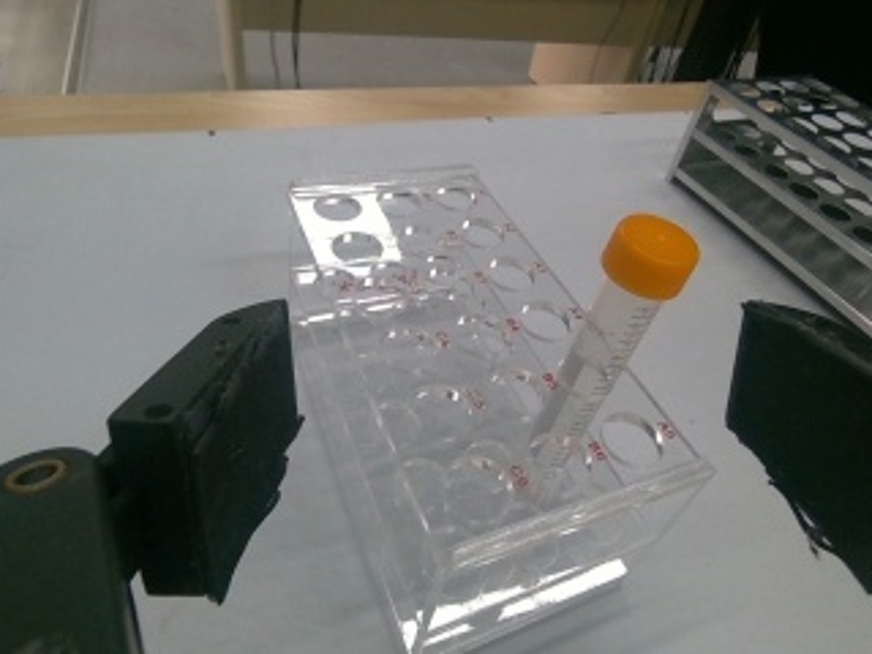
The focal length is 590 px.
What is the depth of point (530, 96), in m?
0.539
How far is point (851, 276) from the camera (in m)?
0.324
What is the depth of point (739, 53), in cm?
140.4
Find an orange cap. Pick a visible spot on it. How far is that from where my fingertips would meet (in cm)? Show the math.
Where the fingertips would meet: pixel (504, 337), depth ≈ 11.2 cm
Orange cap: pixel (649, 257), depth ≈ 13.5 cm
Forward = object depth − fingertip depth = 13.5 − 11.2 = 2.3 cm
Right of the fingertips ≈ 3.5 cm
Down from the fingertips ≈ -1.8 cm
Distance = √(forward² + right² + down²) = √(2.3² + 3.5² + (-1.8)²) = 4.6 cm
